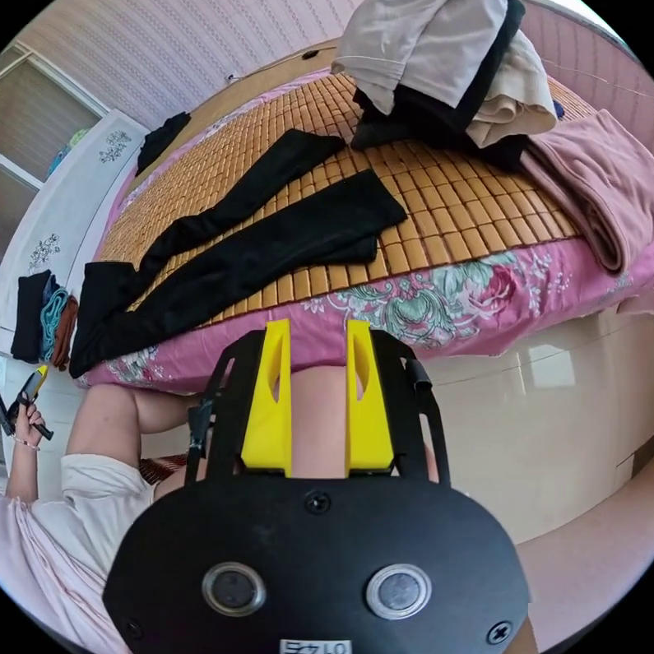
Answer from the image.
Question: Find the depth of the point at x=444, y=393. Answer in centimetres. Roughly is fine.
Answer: Seen from the camera, the point at x=444, y=393 lies at a depth of 63 cm.

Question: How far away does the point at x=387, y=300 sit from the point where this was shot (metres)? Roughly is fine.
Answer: The point at x=387, y=300 sits 0.24 m from the camera.

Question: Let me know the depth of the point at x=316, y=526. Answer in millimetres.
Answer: The distance between the lens and the point at x=316, y=526 is 40 mm.

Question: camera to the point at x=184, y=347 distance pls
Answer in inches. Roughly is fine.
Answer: The depth of the point at x=184, y=347 is 14 in.

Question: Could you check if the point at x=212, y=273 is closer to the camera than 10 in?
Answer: No

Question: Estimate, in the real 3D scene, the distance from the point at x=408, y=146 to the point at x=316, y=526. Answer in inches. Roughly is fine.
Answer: The segment joining the point at x=408, y=146 and the point at x=316, y=526 has a length of 17 in.

